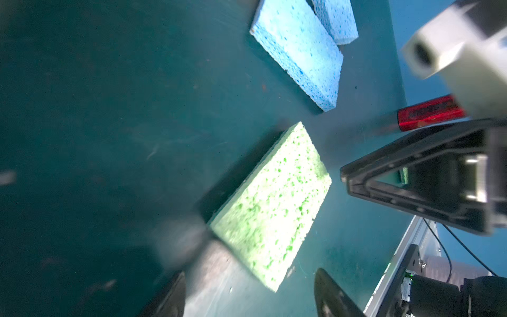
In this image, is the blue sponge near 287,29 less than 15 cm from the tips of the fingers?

No

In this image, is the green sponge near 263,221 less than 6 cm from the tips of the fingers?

Yes

